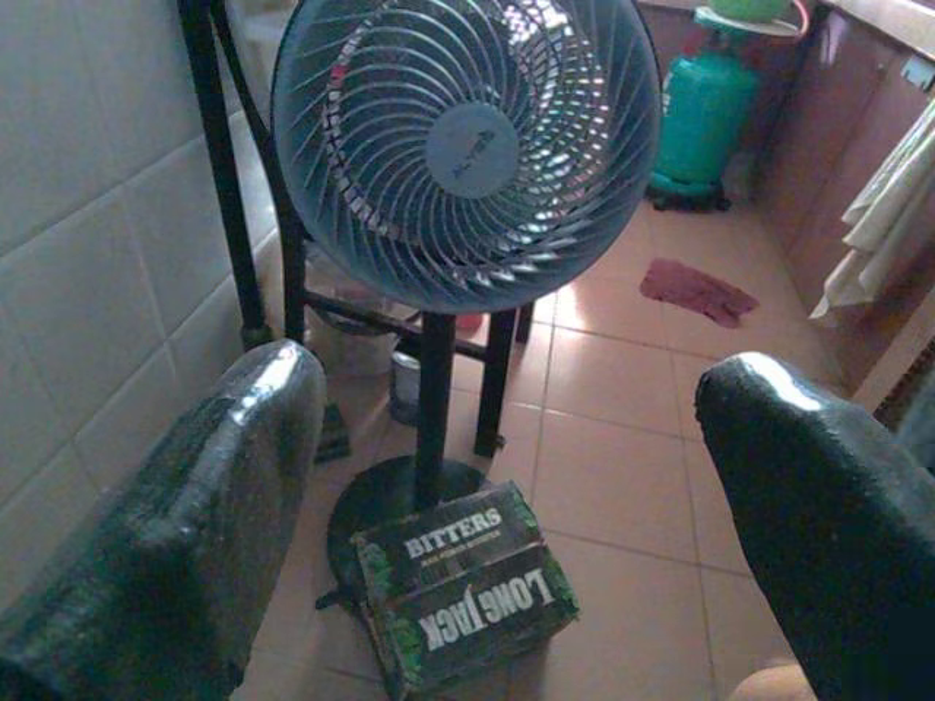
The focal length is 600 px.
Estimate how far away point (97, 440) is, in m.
0.680
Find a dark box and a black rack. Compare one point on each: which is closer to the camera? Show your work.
Dark box: pixel (469, 587), depth ≈ 67.8 cm
Black rack: pixel (254, 335), depth ≈ 88.9 cm
Compare the depths: 67.8 < 88.9
Closer to the camera: dark box
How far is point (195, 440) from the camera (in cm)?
6.6
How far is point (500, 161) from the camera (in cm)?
36.8
